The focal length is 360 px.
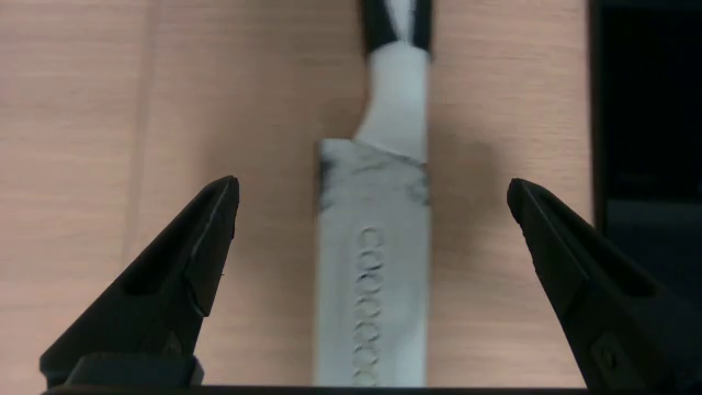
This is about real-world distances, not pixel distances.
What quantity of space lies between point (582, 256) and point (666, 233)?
0.099 metres

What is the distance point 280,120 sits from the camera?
0.154m

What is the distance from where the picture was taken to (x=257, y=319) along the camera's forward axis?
0.144 m

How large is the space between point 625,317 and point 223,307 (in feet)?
0.434

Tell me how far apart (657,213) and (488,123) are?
82 millimetres

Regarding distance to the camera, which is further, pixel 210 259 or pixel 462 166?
pixel 462 166

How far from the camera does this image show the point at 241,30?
0.159 meters

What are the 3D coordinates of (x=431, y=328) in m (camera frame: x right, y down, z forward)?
(0.033, 0.055, 0.145)

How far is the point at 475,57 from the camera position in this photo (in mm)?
157

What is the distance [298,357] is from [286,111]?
0.103 meters

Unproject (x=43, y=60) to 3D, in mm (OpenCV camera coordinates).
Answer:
(-137, -60, 158)

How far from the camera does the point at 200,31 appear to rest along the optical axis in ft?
0.523

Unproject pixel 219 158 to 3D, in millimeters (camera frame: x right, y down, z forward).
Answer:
(-56, -16, 152)

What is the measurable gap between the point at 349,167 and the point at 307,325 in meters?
0.067

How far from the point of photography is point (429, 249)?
0.492 feet

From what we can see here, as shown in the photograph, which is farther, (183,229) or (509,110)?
(509,110)

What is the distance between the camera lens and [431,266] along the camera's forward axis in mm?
148

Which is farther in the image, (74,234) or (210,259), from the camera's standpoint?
(74,234)

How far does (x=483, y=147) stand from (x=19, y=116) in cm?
20.3

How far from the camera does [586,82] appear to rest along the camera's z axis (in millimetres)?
159

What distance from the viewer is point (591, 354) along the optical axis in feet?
0.273
